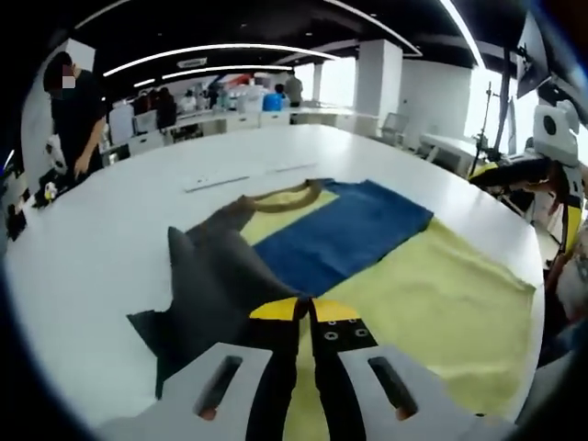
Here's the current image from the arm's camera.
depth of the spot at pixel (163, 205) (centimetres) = 28.2
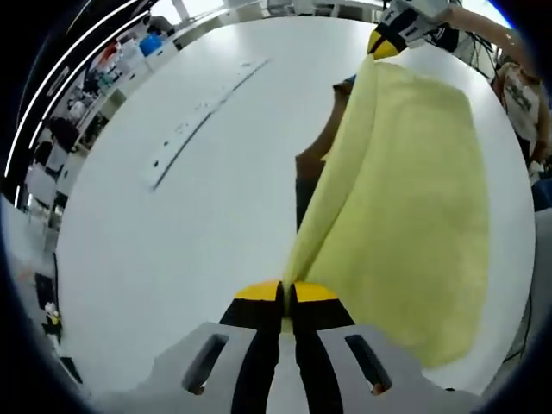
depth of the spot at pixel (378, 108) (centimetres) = 18.5
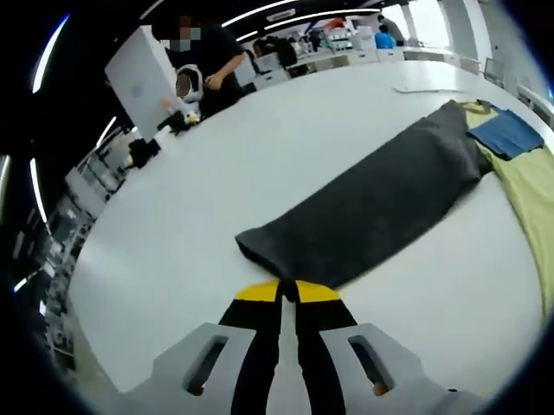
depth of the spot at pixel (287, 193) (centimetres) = 23.1
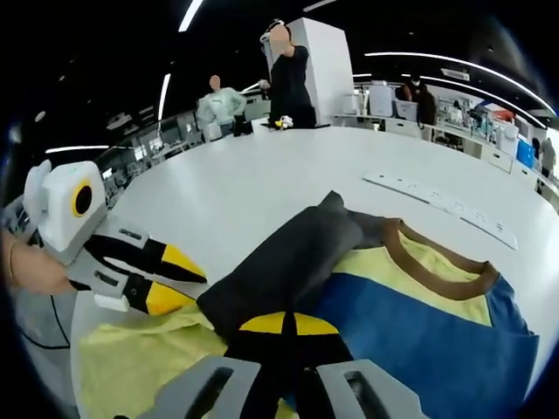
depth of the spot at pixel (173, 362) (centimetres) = 9.2
